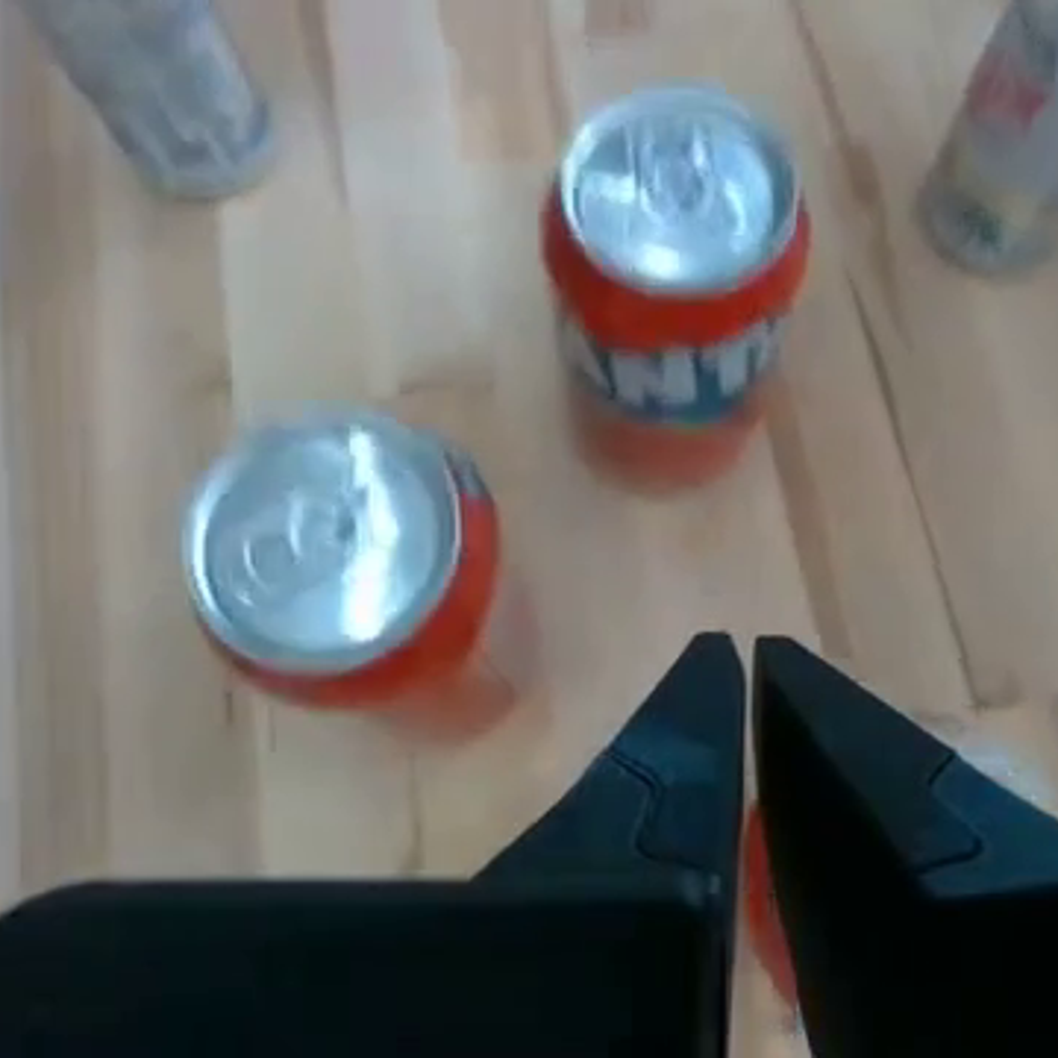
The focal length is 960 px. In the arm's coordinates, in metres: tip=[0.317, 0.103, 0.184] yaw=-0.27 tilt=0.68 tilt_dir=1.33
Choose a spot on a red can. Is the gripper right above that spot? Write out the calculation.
Red can: at (674, 218)
Going straight down, the gripper lands at: (722, 779)
Gap right in the picture ≈ -0.012 m
Gap up in the picture ≈ 0.115 m
Picture right, in the arm's axes = (cos(yaw), sin(yaw)) = (cos(-0.27), sin(-0.27)) = (0.964, -0.267)
Picture up, in the arm's axes = (-sin(yaw), cos(yaw)) = (0.267, 0.964)
Move = gap right · picture right + gap up · picture up = -0.012 · (0.964, -0.267) + 0.115 · (0.267, 0.964) = (0.019, 0.114) m
New position = tip + move = (0.317, 0.103) + (0.019, 0.114) = (0.336, 0.217) m
Distance to move = √(0.019² + 0.114²) = 0.116 m
Lined up (within 0.02 m)? 0.116 ≥ 0.02, so no
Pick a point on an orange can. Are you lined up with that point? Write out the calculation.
Orange can: at (362, 612)
Going straight down, the gripper lands at: (722, 779)
Gap right in the picture ≈ -0.072 m
Gap up in the picture ≈ 0.025 m
Picture right, in the arm's axes = (cos(yaw), sin(yaw)) = (cos(-0.27), sin(-0.27)) = (0.964, -0.267)
Picture up, in the arm's axes = (-sin(yaw), cos(yaw)) = (0.267, 0.964)
Move = gap right · picture right + gap up · picture up = -0.072 · (0.964, -0.267) + 0.025 · (0.267, 0.964) = (-0.063, 0.043) m
New position = tip + move = (0.317, 0.103) + (-0.063, 0.043) = (0.254, 0.146) m
Distance to move = √((-0.063)² + 0.043²) = 0.076 m
Lined up (within 0.02 m)? 0.076 ≥ 0.02, so no
